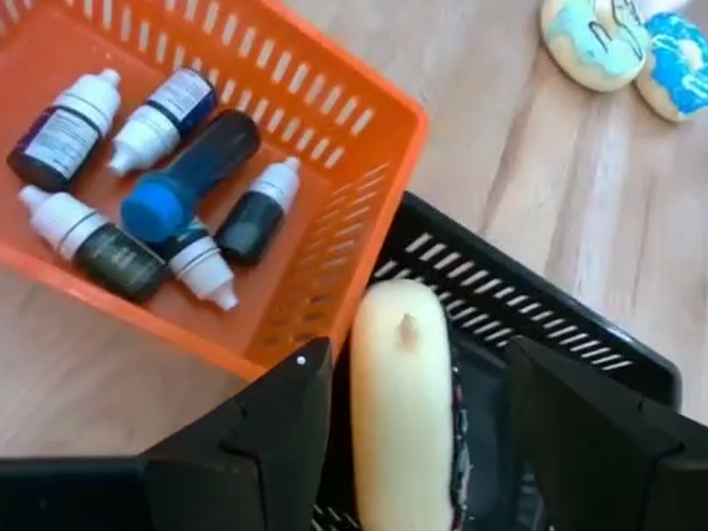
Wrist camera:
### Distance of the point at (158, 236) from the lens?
approx. 15.0 cm

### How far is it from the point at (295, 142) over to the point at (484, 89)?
approx. 13.8 cm

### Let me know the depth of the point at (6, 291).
approx. 15.6 cm

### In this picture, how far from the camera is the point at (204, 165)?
approx. 16.4 cm

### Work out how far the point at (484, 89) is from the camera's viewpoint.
approx. 27.9 cm

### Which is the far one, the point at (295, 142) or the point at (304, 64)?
the point at (295, 142)

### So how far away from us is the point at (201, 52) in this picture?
approx. 17.9 cm

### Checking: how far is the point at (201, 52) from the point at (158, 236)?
approx. 7.6 cm

